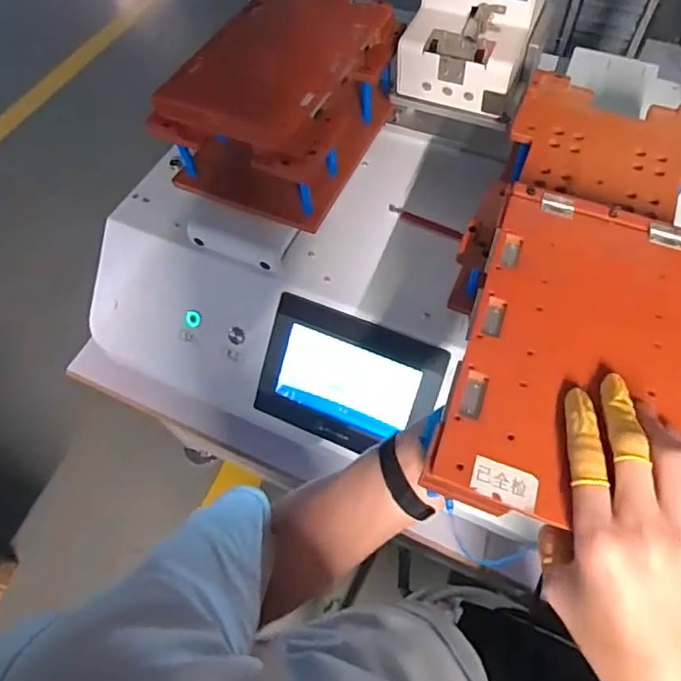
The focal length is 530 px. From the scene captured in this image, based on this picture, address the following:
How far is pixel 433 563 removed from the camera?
111.8 cm

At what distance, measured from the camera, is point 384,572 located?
1.126 m

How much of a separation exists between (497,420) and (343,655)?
29.5 cm

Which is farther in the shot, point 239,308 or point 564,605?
point 239,308

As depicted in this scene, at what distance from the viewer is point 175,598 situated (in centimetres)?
25.5

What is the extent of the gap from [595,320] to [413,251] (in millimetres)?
275

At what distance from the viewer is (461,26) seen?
544 mm

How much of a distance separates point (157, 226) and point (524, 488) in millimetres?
519

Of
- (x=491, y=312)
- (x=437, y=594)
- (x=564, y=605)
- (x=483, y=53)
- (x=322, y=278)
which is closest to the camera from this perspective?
(x=564, y=605)

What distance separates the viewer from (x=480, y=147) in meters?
0.665

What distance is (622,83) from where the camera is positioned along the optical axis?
2.203ft

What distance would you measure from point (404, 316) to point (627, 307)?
245 mm

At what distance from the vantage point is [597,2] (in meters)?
1.149

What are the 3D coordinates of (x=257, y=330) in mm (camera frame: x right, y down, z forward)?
(-96, -16, 636)

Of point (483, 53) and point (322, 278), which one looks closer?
point (483, 53)

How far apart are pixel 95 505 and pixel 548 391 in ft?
3.617

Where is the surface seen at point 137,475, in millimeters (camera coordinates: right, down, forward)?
(-428, 273, 1215)

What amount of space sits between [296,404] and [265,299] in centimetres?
12.5

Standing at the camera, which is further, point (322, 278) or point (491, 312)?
point (322, 278)

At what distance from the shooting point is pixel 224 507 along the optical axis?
37.4cm

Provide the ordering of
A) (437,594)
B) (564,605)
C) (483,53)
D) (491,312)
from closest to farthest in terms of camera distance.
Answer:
(564,605), (491,312), (483,53), (437,594)

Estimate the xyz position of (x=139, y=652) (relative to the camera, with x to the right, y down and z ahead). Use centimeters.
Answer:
(-7.1, 10.9, 21.5)

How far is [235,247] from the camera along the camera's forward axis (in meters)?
0.627
